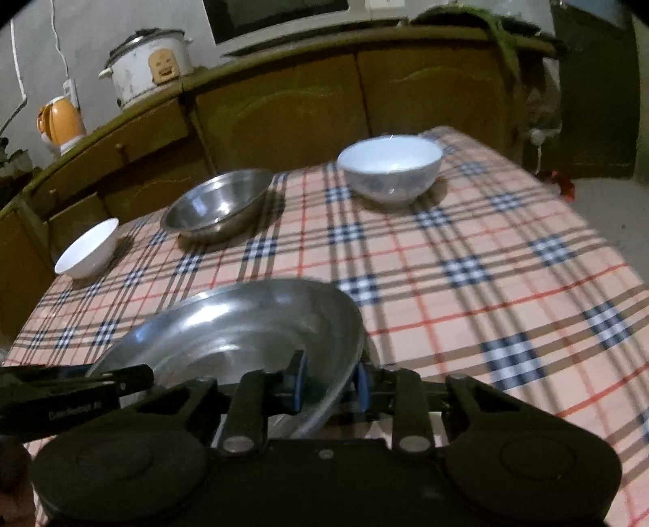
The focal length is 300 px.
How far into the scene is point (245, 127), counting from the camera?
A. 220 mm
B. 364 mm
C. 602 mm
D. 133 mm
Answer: C
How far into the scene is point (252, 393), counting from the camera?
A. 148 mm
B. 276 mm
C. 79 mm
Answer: C
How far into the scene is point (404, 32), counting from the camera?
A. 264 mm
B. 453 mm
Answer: B
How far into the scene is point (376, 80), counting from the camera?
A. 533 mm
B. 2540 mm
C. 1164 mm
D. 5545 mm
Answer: A
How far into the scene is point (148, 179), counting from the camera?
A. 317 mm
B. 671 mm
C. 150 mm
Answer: B
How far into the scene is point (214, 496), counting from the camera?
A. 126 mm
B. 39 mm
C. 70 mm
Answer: B
